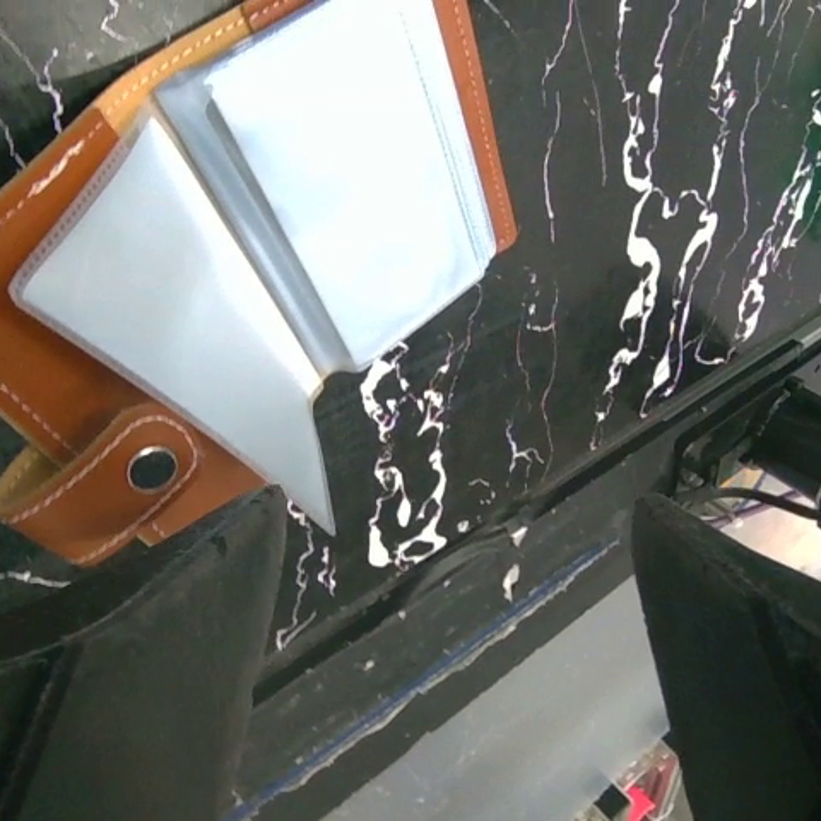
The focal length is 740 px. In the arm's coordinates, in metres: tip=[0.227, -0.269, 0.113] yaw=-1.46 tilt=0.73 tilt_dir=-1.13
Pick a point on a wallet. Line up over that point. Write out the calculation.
Wallet: at (259, 212)
Going straight down, the gripper lands at: (275, 353)
Gap right in the image ≈ 0.006 m (measured parallel to the ground, though from here the point appears left of the landing spot)
Gap up in the image ≈ 0.034 m
Image right, in the arm's axes = (cos(yaw), sin(yaw)) = (cos(-1.46), sin(-1.46)) = (0.111, -0.994)
Image up, in the arm's axes = (-sin(yaw), cos(yaw)) = (0.994, 0.111)
Move = gap right * image right + gap up * image up = 0.006 * (0.111, -0.994) + 0.034 * (0.994, 0.111) = (0.034, -0.002) m
New position = tip + move = (0.227, -0.269) + (0.034, -0.002) = (0.261, -0.271) m
Distance to move = sqrt(0.034^2 + (-0.002)^2) = 0.034 m
Lined up before the move (within 0.02 m)? 0.034 >= 0.02, so no
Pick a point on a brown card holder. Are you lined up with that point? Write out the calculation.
Brown card holder: at (124, 474)
Going straight down, the gripper lands at: (275, 353)
Gap right in the image ≈ -0.050 m
Gap up in the image ≈ 0.012 m (measured parallel to the ground, though from here the point appears below the landing spot)
Image right, in the arm's axes = (cos(yaw), sin(yaw)) = (cos(-1.46), sin(-1.46)) = (0.111, -0.994)
Image up, in the arm's axes = (-sin(yaw), cos(yaw)) = (0.994, 0.111)
Move = gap right * image right + gap up * image up = -0.050 * (0.111, -0.994) + 0.012 * (0.994, 0.111) = (0.006, 0.051) m
New position = tip + move = (0.227, -0.269) + (0.006, 0.051) = (0.233, -0.218) m
Distance to move = sqrt(0.006^2 + 0.051^2) = 0.051 m
Lined up (within 0.02 m)? 0.051 >= 0.02, so no
